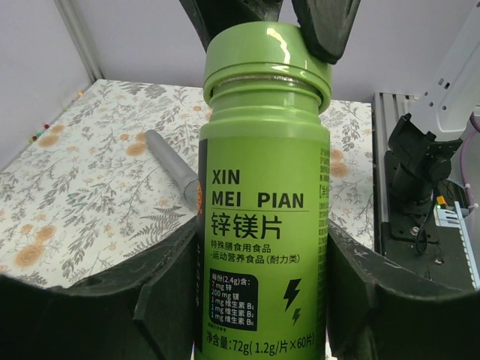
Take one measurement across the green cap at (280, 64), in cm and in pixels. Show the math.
True size ≈ 4.4 cm
Edges: (206, 59), (330, 69)
Apparent size = √((330 - 206)² + (69 - 59)²) = 124 px
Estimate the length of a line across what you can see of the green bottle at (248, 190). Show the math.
True size ≈ 4.4 cm
Edges: (200, 190), (328, 192)
Apparent size = √((328 - 200)² + (192 - 190)²) = 128 px
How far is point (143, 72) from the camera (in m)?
0.854
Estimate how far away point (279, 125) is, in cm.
10.0
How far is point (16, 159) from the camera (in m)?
0.652
